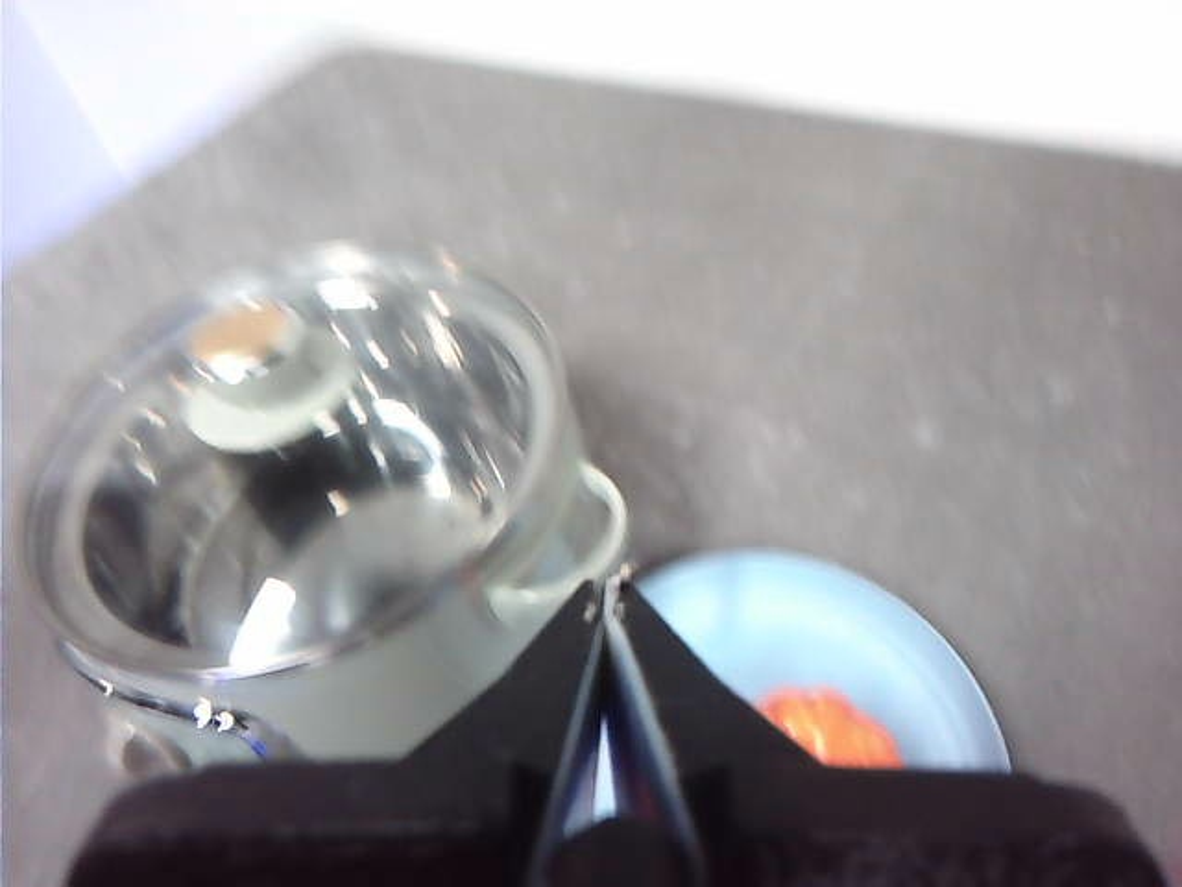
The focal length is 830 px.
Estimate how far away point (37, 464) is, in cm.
35.7
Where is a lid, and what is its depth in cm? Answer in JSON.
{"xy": [322, 451], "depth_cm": 46.3}
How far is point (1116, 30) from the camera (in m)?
0.595
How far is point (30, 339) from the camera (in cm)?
66.6
